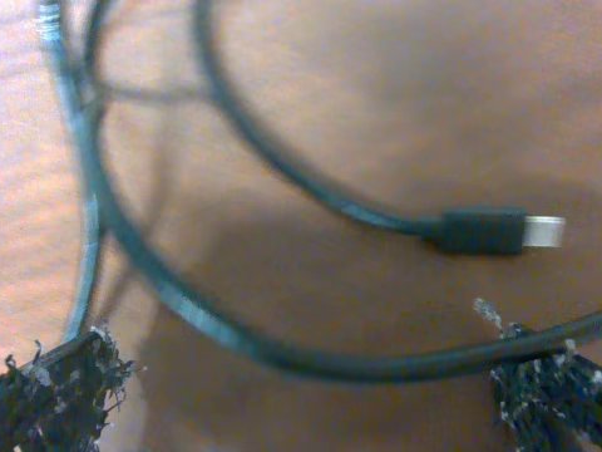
<question>Where along the depth axis is the plug seen at (502, 232), counting from the camera in millimetres? Answer in a sentence.</question>
<answer>The plug seen at (502, 232) has a depth from the camera of 99 mm.</answer>
<question>How far is pixel (40, 339) from me, looking through this camera in millimetres? Answer in a sentence.</question>
<answer>The distance from the camera to pixel (40, 339) is 114 mm.</answer>
<question>Give the 3D distance separating the plug seen at (502, 232) and pixel (370, 335). I need it in millimetres. Answer in a sentence.</question>
<answer>The distance of the plug seen at (502, 232) from pixel (370, 335) is about 41 mm.</answer>
